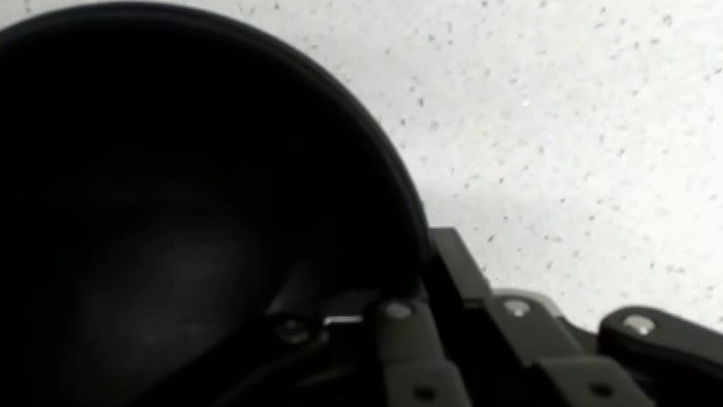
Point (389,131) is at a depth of 27.4 cm.
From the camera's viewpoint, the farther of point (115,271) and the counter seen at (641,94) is the counter seen at (641,94).
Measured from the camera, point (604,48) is 26.4 cm away.
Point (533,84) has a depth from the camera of 26.9 cm.
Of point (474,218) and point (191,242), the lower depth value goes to point (191,242).
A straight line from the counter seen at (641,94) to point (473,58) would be 6.1 cm long.
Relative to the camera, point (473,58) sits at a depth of 26.4 cm.
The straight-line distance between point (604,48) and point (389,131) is 7.7 cm.
